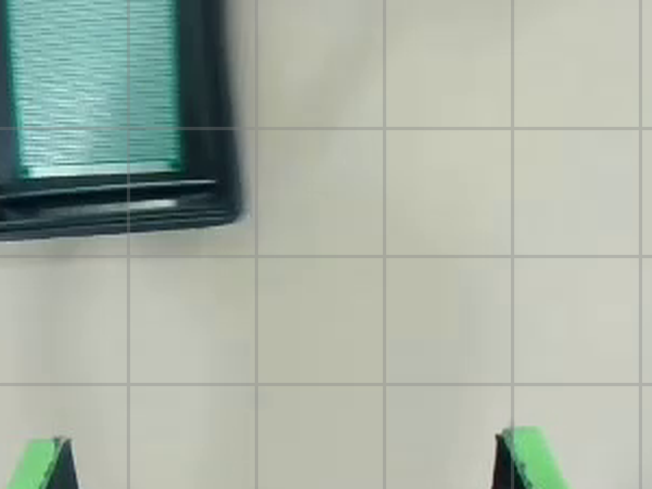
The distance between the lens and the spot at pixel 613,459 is 459 millimetres.
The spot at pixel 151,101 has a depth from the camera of 358 millimetres.
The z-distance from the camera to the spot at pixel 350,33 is 358 millimetres.
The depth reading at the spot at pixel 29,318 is 392 millimetres.
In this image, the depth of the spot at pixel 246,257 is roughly 391 millimetres.
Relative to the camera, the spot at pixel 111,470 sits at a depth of 428 millimetres.
